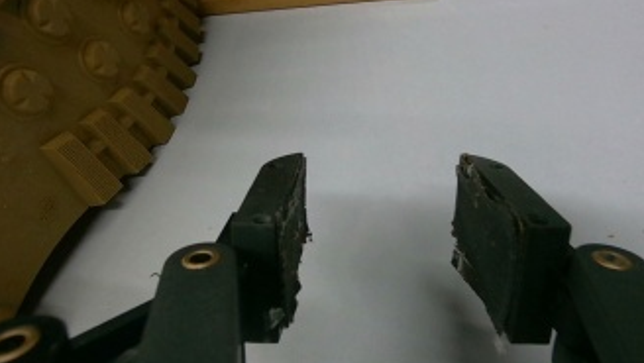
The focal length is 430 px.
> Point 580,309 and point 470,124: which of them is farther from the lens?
Point 470,124.
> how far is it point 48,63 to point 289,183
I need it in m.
0.109m.
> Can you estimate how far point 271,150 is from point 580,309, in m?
0.128m.
